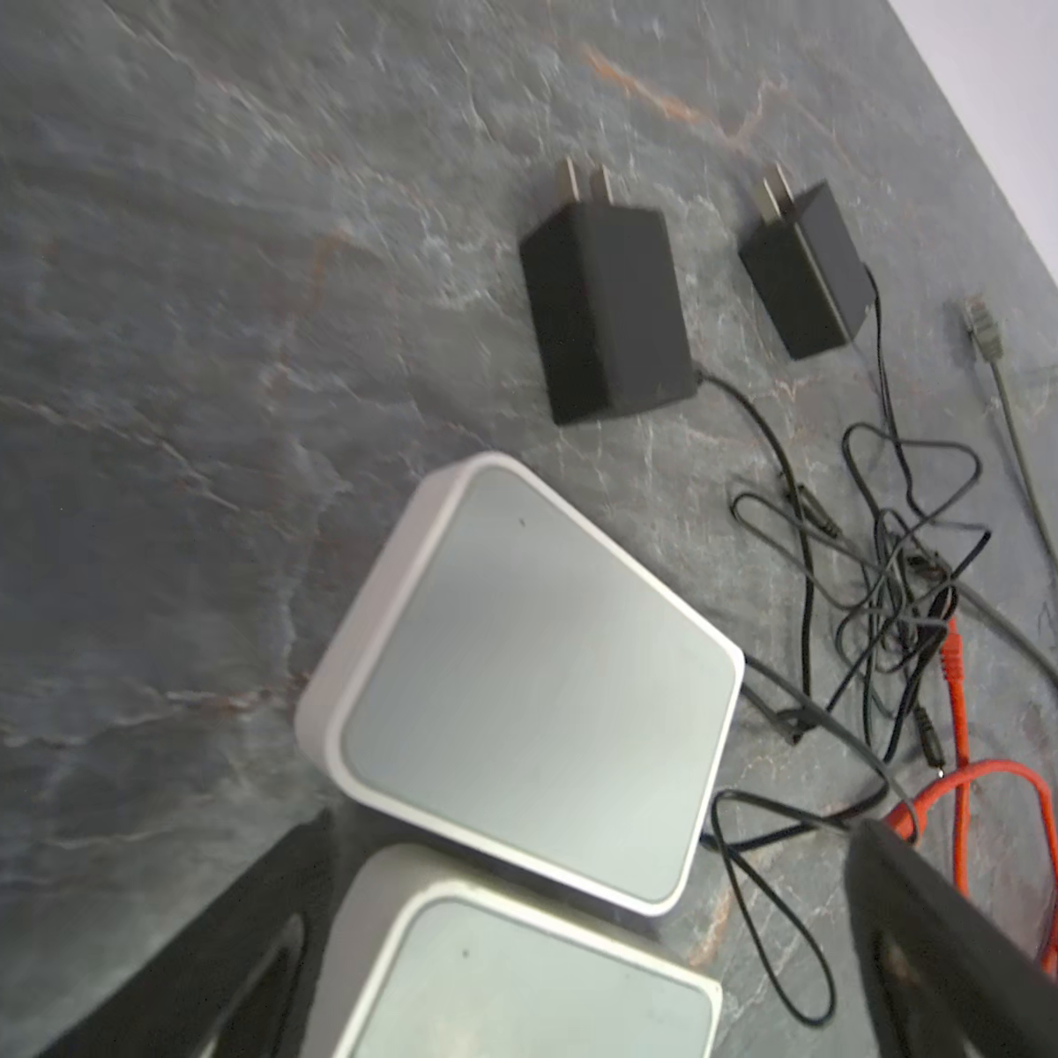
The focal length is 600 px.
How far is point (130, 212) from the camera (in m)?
0.110
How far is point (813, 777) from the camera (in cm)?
23.3
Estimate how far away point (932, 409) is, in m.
0.333
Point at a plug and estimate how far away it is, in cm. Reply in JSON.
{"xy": [599, 255], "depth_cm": 14.8}
